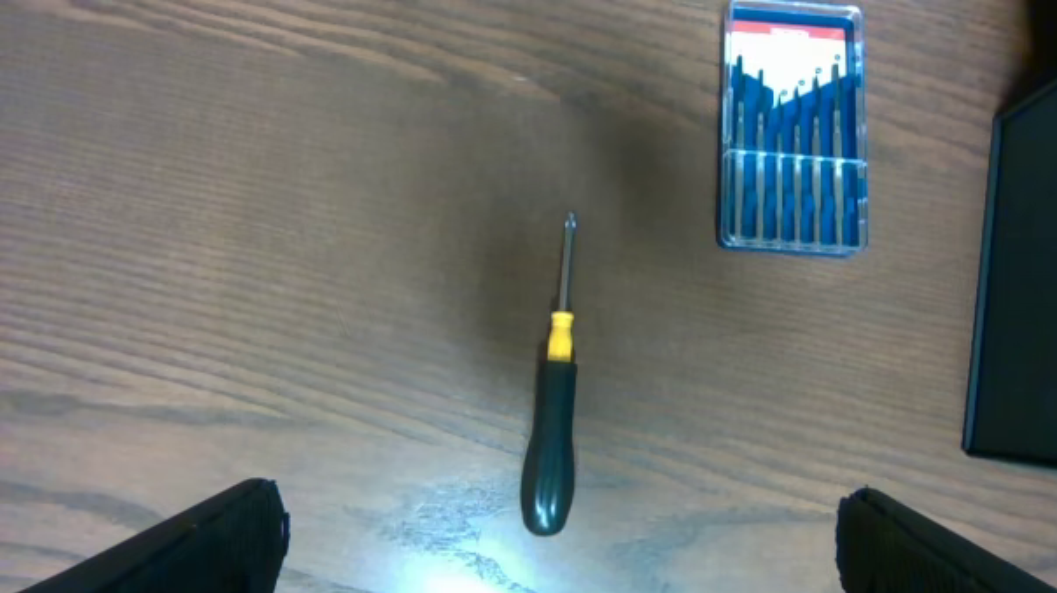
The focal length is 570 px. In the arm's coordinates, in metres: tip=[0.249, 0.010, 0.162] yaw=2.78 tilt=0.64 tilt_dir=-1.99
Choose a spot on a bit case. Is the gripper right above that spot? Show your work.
Bit case: pixel (795, 116)
Going straight down, the gripper lands at: (544, 456)
Offset right in the picture: about 0.125 m
Offset up in the picture: about 0.171 m
Picture right, in the arm's axes = (cos(yaw), sin(yaw)) = (cos(2.78), sin(2.78)) = (-0.935, 0.354)
Picture up, in the arm's axes = (-sin(yaw), cos(yaw)) = (-0.354, -0.935)
Move = offset right * picture right + offset up * picture up = 0.125 * (-0.935, 0.354) + 0.171 * (-0.354, -0.935) = (-0.177, -0.116) m
Goal = tip + move = (0.249, 0.010) + (-0.177, -0.116) = (0.072, -0.106) m
Length of the move = sqrt((-0.177)^2 + (-0.116)^2) = 0.212 m
Lined up (within 0.02 m)? 0.212 >= 0.02, so no
